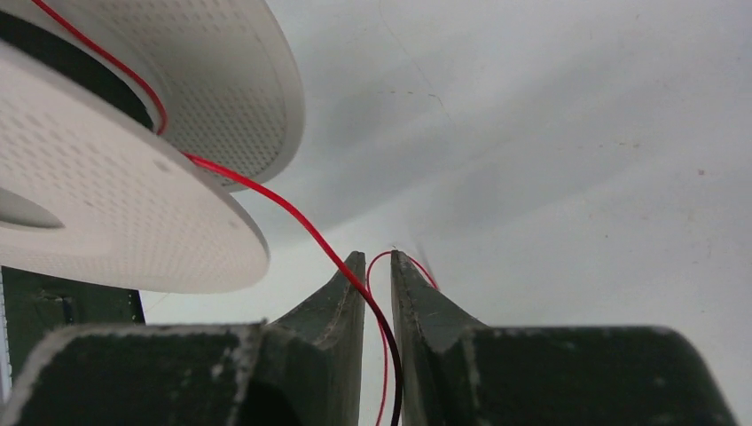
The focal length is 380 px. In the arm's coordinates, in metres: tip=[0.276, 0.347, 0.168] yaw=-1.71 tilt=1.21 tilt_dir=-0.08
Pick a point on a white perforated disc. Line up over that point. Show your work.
White perforated disc: pixel (134, 225)
Where the gripper would land: (411, 299)
Error right in the image ≈ -0.069 m
Error up in the image ≈ 0.002 m
Image right, in the arm's axes = (cos(yaw), sin(yaw)) = (cos(-1.71), sin(-1.71)) = (-0.139, -0.990)
Image up, in the arm's axes = (-sin(yaw), cos(yaw)) = (0.990, -0.139)
Move = error right × image right + error up × image up = -0.069 × (-0.139, -0.990) + 0.002 × (0.990, -0.139) = (0.012, 0.068) m
New position = tip + move = (0.276, 0.347) + (0.012, 0.068) = (0.288, 0.415) m
Length of the move = √(0.012² + 0.068²) = 0.069 m
Lined up already (within 0.02 m)? 0.069 ≥ 0.02, so no
